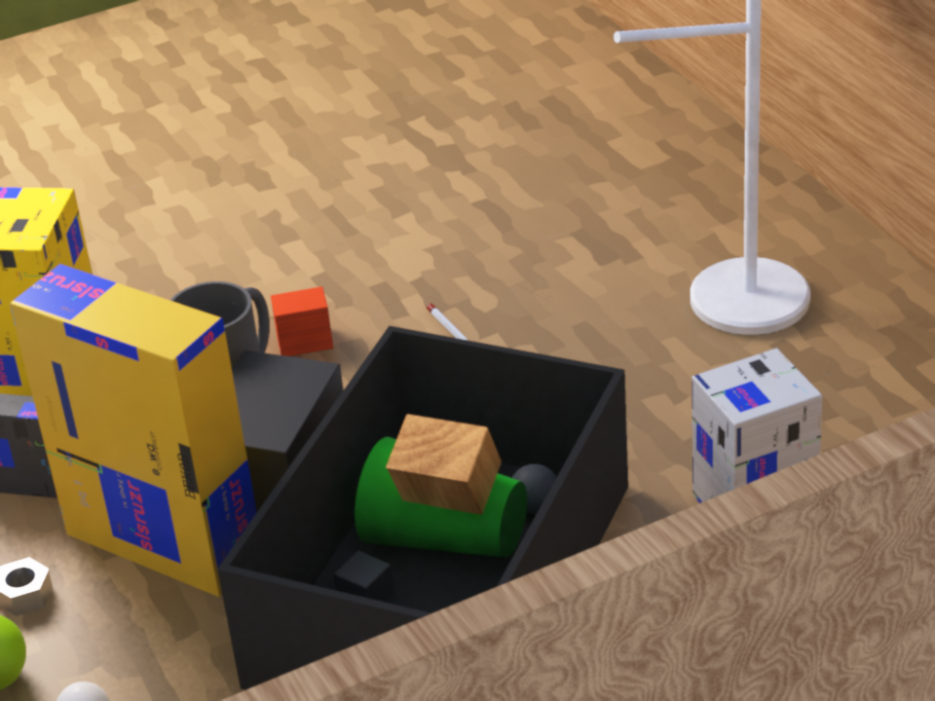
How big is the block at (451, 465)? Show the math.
Physical span: about 8.0 cm
Edges: (392, 454), (495, 473)
Span in the image = sqrt((495 - 392)^2 + (473 - 454)^2) = 105 px
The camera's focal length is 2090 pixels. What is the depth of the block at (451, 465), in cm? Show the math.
Distance from the camera = focal length * physical span / span in the image = 2090 * 8.0 / 105 = 159.2 cm
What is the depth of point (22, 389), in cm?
180.9
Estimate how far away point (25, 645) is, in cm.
155.4
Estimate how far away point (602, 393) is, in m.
1.631
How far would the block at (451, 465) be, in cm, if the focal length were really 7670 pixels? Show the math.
Distance from the camera = focal length * physical span / span in the image = 7670 * 8.0 / 105 = 584.4 cm
